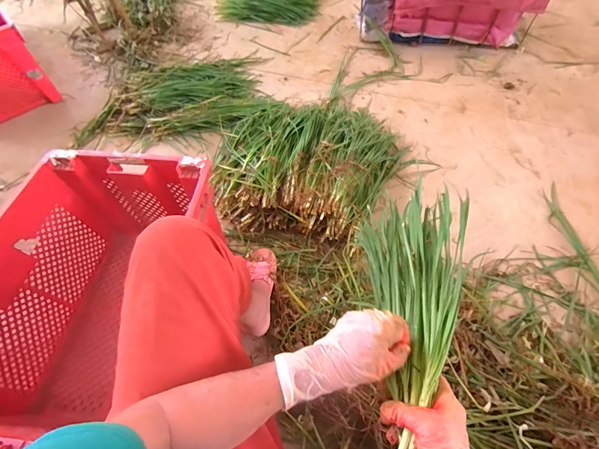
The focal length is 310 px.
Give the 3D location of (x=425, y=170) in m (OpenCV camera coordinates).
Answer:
(0.446, -0.192, 1.076)

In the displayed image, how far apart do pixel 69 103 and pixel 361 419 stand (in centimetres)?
173.5

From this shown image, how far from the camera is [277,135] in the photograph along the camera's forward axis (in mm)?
1098

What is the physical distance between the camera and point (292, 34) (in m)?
1.616

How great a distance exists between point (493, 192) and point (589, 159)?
0.386 metres

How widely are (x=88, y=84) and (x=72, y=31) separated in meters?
0.483

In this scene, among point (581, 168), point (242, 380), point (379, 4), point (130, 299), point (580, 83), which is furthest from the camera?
point (379, 4)

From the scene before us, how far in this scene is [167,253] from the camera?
1.400ft

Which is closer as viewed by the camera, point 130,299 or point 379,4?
point 130,299

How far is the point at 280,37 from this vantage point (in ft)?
5.289

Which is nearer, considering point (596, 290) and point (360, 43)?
point (596, 290)

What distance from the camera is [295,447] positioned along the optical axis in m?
0.680

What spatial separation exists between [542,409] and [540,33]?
70.33 inches

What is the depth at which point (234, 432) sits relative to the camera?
342 millimetres

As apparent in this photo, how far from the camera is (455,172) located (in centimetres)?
106.8

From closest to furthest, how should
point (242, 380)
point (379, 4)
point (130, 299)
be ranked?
point (242, 380), point (130, 299), point (379, 4)

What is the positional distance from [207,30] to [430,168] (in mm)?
1408

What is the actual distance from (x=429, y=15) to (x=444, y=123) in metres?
0.575

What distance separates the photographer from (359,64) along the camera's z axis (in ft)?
4.690

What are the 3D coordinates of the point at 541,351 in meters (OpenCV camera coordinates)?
(0.579, 0.303, 0.731)

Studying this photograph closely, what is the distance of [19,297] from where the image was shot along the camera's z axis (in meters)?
0.733

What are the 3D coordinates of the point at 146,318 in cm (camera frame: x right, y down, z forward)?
(-19.6, 12.0, 39.7)

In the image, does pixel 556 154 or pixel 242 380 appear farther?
pixel 556 154
